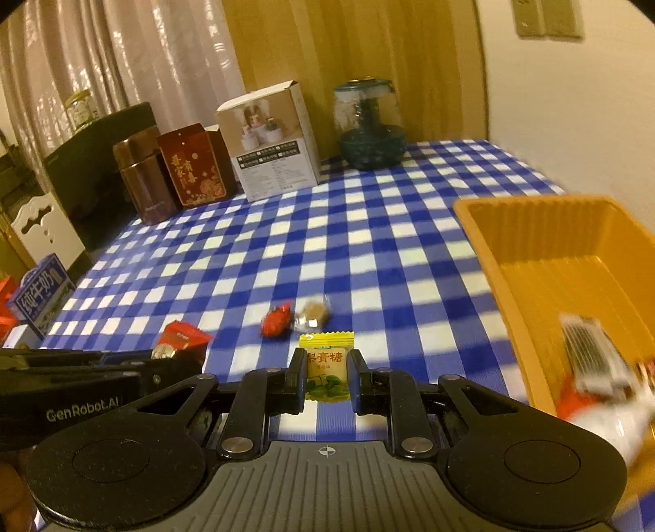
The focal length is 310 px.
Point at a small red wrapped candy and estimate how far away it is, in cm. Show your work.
Position in the image: (276, 321)
Edges: (261, 329), (291, 314)
Size in pixels = √((291 - 261)² + (329 - 314)²) = 34 px
Physical size ≈ 3.0 cm
Distance from the camera = focal length · physical size / size in pixels = 310 · 3.0 / 34 = 27.4 cm
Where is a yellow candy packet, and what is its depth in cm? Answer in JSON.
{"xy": [328, 368], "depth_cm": 13.5}
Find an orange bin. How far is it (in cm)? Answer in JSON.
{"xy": [573, 262], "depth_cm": 24.7}
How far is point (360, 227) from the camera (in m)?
0.381
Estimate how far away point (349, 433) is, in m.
0.187
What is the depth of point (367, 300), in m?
0.281
